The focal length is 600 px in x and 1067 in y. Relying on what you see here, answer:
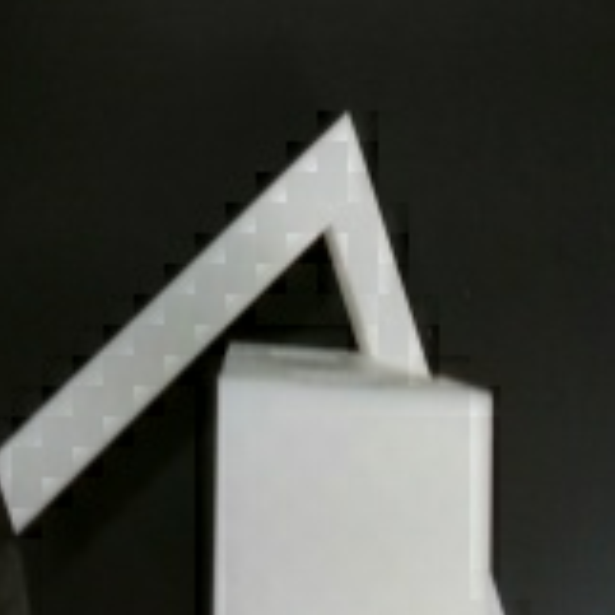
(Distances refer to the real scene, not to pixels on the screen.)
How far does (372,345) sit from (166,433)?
9.9cm

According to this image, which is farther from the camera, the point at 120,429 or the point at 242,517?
the point at 120,429

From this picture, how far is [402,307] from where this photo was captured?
26.9cm

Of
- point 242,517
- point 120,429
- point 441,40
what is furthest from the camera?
point 441,40

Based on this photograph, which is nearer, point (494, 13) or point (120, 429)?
point (120, 429)

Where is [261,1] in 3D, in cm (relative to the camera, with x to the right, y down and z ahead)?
(-2.2, -8.2, 28.7)

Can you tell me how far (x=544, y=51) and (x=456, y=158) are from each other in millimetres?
54

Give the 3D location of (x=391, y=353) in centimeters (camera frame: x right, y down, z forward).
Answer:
(3.7, 1.1, 26.9)

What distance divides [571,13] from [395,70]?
9.0cm

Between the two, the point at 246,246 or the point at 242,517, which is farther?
the point at 246,246

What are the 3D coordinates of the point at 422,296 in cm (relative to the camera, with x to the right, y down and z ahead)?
(5.6, -0.3, 29.5)

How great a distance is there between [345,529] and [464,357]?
18.9cm

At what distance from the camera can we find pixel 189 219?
283 millimetres

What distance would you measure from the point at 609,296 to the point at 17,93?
0.951ft

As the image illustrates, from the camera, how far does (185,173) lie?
283 millimetres

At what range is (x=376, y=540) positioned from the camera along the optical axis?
0.122 metres

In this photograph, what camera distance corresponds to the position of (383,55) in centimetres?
29.3

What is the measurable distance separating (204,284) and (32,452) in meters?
0.080

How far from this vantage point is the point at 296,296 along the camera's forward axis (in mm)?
288

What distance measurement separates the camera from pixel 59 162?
0.910 ft

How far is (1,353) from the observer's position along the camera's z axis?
10.82 inches

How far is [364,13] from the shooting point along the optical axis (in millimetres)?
292

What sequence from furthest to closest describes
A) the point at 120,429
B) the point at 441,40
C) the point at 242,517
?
the point at 441,40 > the point at 120,429 > the point at 242,517
